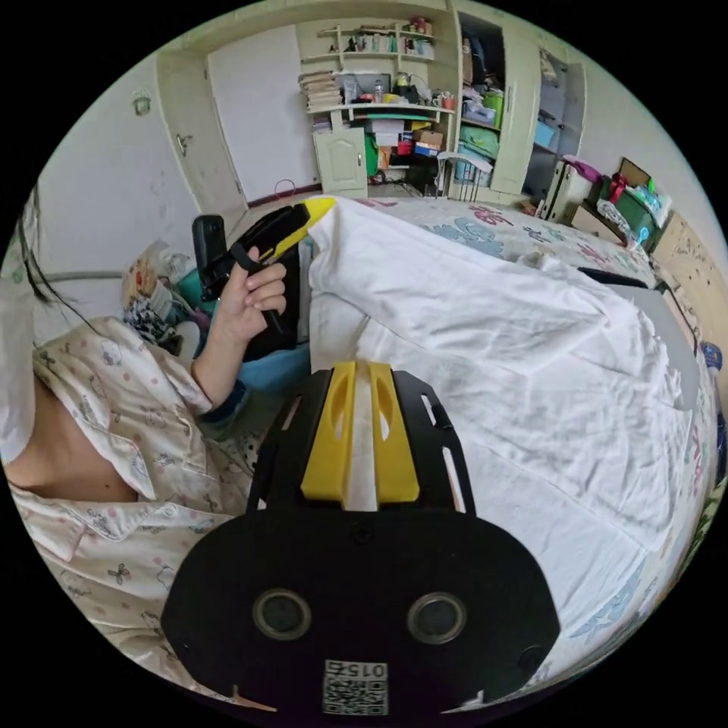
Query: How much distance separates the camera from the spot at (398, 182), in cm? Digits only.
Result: 231
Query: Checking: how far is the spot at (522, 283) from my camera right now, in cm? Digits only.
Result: 30
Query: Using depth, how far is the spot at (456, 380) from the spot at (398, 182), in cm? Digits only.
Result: 339
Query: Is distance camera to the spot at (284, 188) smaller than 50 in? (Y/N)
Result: N
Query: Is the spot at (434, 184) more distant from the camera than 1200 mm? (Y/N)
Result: Y
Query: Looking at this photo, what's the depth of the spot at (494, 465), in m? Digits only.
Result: 0.18
